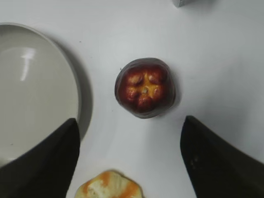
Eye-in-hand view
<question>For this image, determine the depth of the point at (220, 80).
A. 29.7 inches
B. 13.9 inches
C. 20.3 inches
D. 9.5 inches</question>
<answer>D</answer>
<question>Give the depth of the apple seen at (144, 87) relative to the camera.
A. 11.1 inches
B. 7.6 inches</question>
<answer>B</answer>
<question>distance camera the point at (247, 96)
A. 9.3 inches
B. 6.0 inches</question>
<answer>A</answer>
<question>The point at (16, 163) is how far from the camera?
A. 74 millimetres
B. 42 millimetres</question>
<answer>A</answer>
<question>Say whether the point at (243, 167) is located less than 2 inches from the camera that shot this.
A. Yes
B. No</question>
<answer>B</answer>
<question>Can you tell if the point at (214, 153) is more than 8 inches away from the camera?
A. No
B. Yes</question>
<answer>A</answer>
